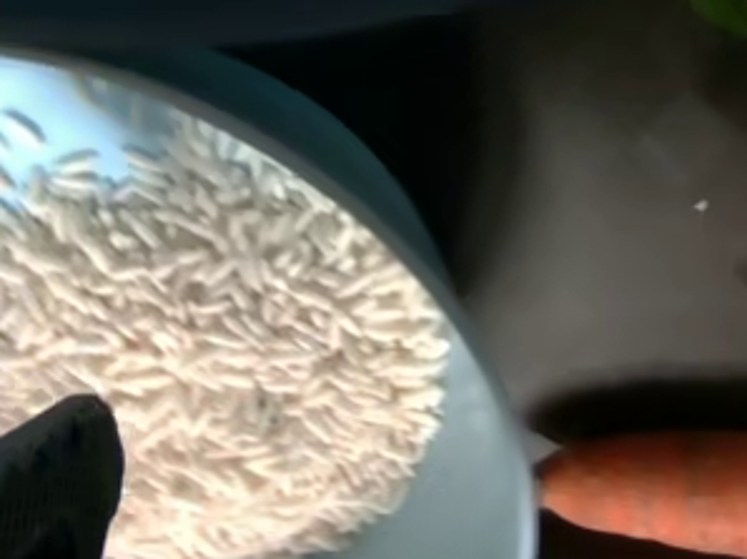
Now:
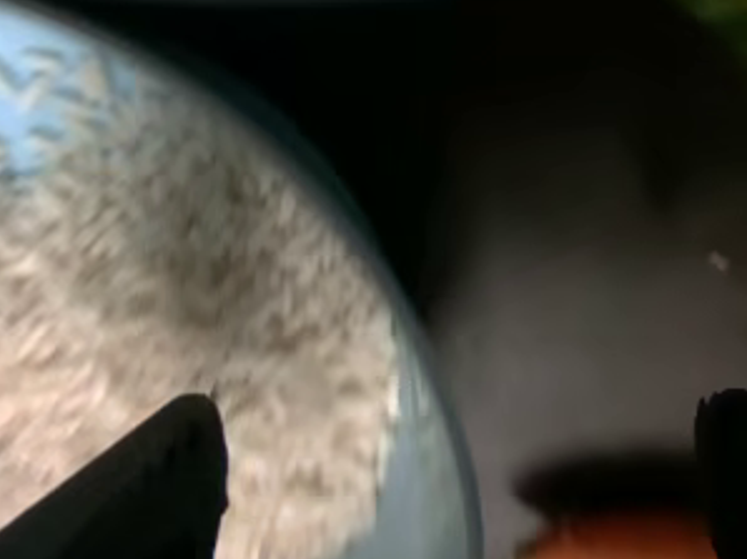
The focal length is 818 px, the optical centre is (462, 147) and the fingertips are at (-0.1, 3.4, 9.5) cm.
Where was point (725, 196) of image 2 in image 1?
[706, 147]
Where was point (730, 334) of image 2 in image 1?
[719, 273]
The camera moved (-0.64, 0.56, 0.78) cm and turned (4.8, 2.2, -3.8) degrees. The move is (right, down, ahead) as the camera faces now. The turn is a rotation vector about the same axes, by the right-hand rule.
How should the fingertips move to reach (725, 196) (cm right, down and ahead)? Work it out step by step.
Same point in image 1: (706, 147)
Lens distortion: small
With the camera's turn undone = (706, 147) rotated by (-4.8, -2.2, 3.8) degrees = (670, 230)
Disparity in x = 670 - 725 = -55 px
Pixels from centre = 670 - 462 = 208 px
Depth = (focal length * move right - pixels from centre * move ahead) / disparity = (818 * (-0.64) - 208 * 0.78) / (-55) = (-523.52 - 162.24) / (-55) = -685.76 / (-55) = 12.5 cm
Right of the camera = (x - centre x) * depth / focal length = (725 - 462) * 12.5 / 818 = 4.0 cm
Down from the camera = (y - centre y) * depth / focal length = (196 - 147) * 12.5 / 818 = 0.7 cm
Offset = (right, down, depth) - fingertips = (4.0, 0.7, 12.5) - (-0.1, 3.4, 9.5) = (4.1, -2.7, 3.0) cm
Between the fingers? no
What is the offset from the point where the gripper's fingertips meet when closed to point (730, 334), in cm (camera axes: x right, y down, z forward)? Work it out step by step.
Same point in image 1: (719, 273)
Lens distortion: small
With the camera's turn undone = (719, 273) rotated by (-4.8, -2.2, 3.8) degrees = (678, 358)
Disparity in x = 678 - 730 = -52 px
Pixels from centre = 678 - 462 = 216 px
Depth = (focal length * move right - pixels from centre * move ahead) / disparity = (818 * (-0.64) - 216 * 0.78) / (-52) = (-523.52 - 168.48) / (-52) = -692 / (-52) = 13.3 cm
Right of the camera = (x - centre x) * depth / focal length = (730 - 462) * 13.3 / 818 = 4.4 cm
Down from the camera = (y - centre y) * depth / focal length = (334 - 147) * 13.3 / 818 = 3.0 cm
Offset = (right, down, depth) - fingertips = (4.4, 3.0, 13.3) - (-0.1, 3.4, 9.5) = (4.5, -0.4, 3.8) cm
Between the fingers? no
